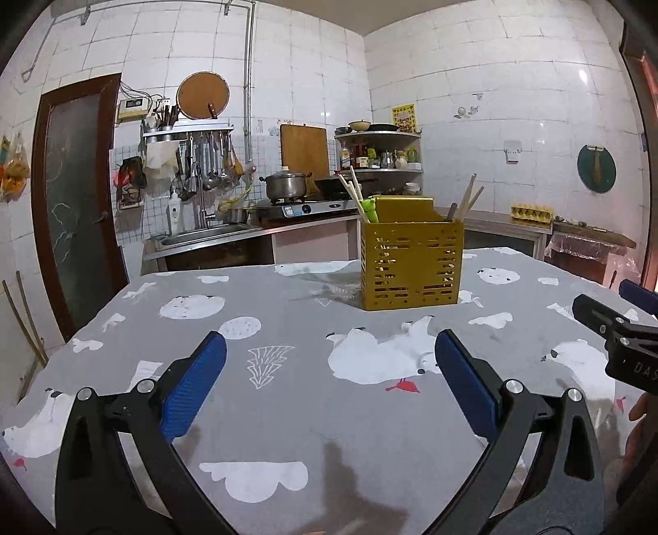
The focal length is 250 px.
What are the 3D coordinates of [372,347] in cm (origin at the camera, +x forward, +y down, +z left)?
(28.2, 9.8, -5.0)

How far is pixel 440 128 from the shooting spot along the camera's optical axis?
176.6 centimetres

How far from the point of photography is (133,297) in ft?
1.307

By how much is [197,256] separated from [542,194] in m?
2.166

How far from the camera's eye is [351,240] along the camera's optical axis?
62.70 inches

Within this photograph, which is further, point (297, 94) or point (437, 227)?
point (297, 94)

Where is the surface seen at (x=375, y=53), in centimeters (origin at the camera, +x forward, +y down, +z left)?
(196.2, -218.1, -48.4)

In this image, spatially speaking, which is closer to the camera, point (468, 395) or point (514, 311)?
point (468, 395)

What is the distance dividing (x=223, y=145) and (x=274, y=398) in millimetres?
1607

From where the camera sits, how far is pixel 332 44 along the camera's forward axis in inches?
69.76

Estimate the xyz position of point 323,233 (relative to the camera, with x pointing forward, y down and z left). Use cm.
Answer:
(144.7, -16.5, 3.2)

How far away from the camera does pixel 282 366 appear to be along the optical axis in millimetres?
253

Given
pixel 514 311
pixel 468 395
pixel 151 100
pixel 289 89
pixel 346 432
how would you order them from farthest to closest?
pixel 289 89
pixel 151 100
pixel 514 311
pixel 346 432
pixel 468 395

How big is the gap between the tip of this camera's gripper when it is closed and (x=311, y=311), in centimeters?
24.7

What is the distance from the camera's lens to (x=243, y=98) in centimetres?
144.1

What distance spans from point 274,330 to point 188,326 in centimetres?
13.3

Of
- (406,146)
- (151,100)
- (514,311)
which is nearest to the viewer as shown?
(514,311)

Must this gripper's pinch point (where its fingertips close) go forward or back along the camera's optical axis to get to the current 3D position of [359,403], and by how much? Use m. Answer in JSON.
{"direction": "forward", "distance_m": 0.067}

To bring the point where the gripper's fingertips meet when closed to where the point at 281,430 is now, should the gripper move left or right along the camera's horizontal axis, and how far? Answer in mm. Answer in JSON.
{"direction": "left", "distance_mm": 38}

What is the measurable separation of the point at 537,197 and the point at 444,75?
1.247 m

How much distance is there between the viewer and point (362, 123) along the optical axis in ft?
6.031

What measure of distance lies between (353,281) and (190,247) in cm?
77.4

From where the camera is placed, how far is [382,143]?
203.2 cm

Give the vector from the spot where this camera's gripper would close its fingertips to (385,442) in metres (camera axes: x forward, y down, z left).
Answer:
(0.023, 0.101, -0.043)

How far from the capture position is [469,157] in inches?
65.30

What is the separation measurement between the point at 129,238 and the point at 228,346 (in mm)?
1414

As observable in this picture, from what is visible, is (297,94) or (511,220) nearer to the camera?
(511,220)
